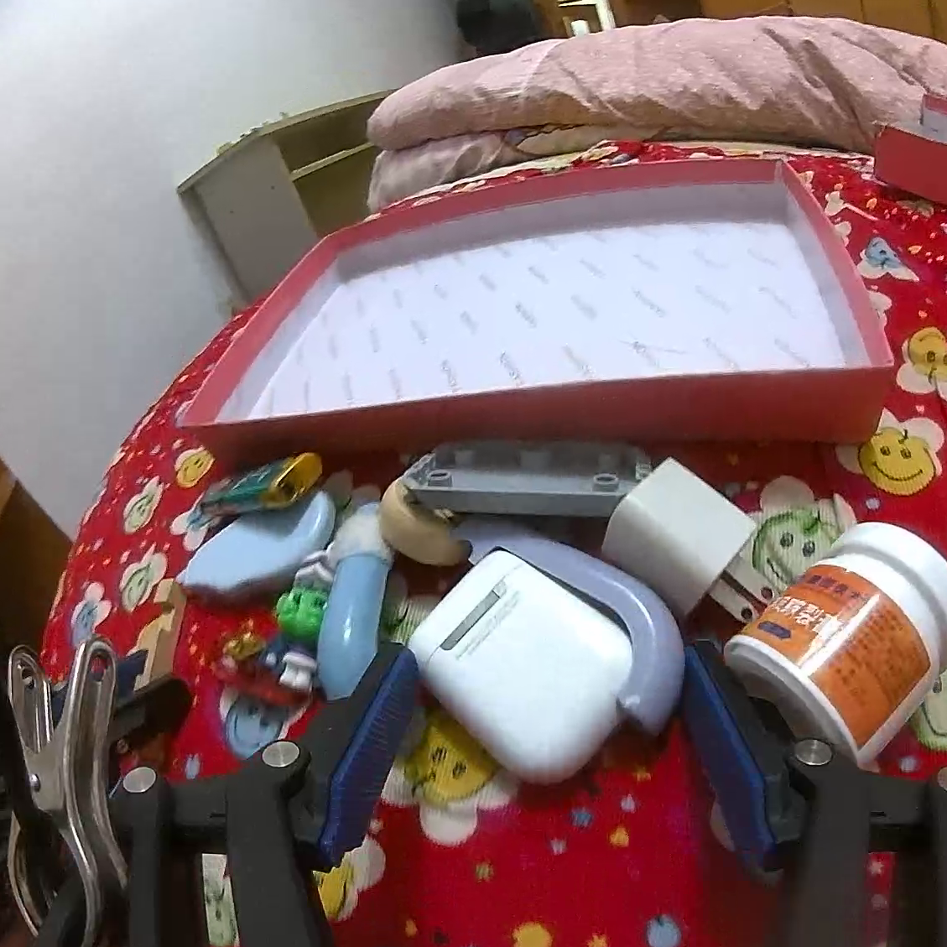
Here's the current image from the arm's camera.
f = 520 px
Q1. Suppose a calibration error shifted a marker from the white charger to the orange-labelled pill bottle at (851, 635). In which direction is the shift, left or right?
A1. right

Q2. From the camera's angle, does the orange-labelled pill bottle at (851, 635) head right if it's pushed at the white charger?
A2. no

